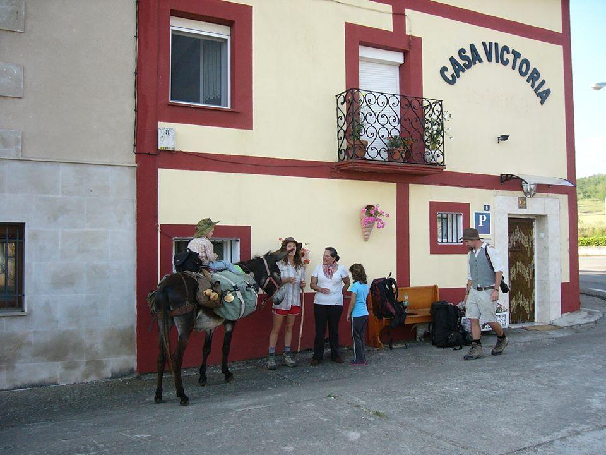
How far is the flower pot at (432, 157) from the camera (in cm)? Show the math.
Endpoints: (424, 156), (443, 156)
True size ≈ 35.7 cm
Size in pixels = 443 - 424 = 19 px
Focal length ≈ 550 px
Distance = focal length · true size / size in pixels = 550 · 35.7 / 19 = 1033.4 cm
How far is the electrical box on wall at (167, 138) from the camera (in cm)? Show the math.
Endpoints: (167, 126), (167, 150)
True size ≈ 34.4 cm
Size in pixels = 150 - 126 = 24 px
Distance = focal length · true size / size in pixels = 550 · 34.4 / 24 = 788.3 cm
